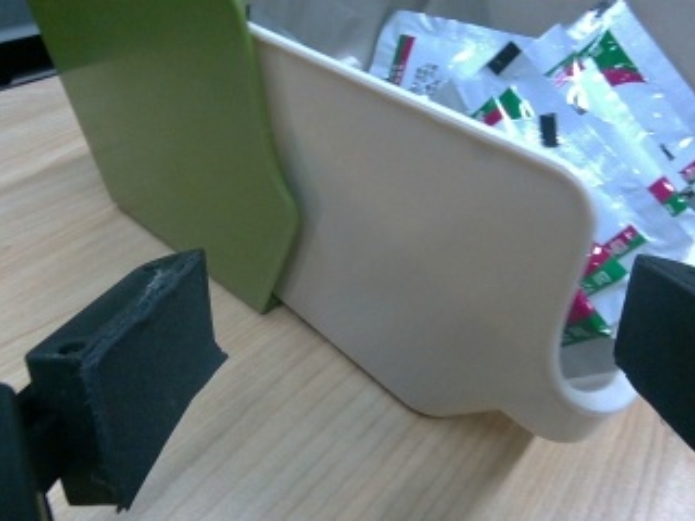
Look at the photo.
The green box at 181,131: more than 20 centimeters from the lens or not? no
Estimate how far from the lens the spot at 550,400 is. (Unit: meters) 0.112 meters
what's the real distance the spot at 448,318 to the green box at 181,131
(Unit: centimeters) 10.8 centimeters
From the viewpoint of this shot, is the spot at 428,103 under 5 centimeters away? no
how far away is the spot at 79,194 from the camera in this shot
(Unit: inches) 10.5 inches
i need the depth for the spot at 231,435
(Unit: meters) 0.163 meters
